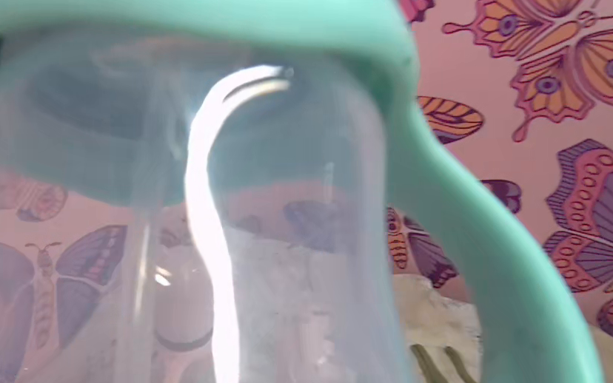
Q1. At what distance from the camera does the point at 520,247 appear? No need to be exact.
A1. Roughly 9 centimetres

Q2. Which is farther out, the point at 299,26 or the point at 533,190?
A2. The point at 533,190

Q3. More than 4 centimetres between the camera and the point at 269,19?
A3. Yes

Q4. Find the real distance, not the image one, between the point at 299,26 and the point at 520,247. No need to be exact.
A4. Roughly 5 centimetres

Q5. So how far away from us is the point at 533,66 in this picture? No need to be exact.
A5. Roughly 67 centimetres

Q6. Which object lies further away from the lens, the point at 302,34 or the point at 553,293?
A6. The point at 553,293

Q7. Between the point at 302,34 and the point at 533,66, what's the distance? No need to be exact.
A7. Roughly 67 centimetres

